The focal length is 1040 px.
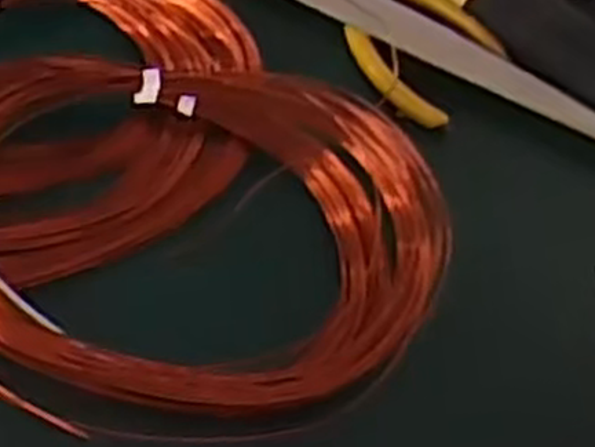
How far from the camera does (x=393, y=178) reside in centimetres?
34.0

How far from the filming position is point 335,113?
345mm

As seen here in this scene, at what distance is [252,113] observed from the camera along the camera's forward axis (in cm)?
35.0

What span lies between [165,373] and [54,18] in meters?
0.136

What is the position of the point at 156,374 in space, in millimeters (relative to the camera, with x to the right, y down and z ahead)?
(-44, 47, 319)

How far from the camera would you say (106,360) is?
0.320 meters

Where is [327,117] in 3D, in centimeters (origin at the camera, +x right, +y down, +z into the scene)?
(0.9, -3.4, 34.5)

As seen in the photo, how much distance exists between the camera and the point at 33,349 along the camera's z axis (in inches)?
12.44

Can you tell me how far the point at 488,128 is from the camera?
373mm

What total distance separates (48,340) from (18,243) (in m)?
0.035

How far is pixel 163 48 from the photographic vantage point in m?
0.366

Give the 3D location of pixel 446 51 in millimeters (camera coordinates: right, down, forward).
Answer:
(51, -60, 377)

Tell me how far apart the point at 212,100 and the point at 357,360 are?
10.0 centimetres

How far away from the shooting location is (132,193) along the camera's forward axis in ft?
1.141

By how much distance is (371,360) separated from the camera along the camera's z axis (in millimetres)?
321
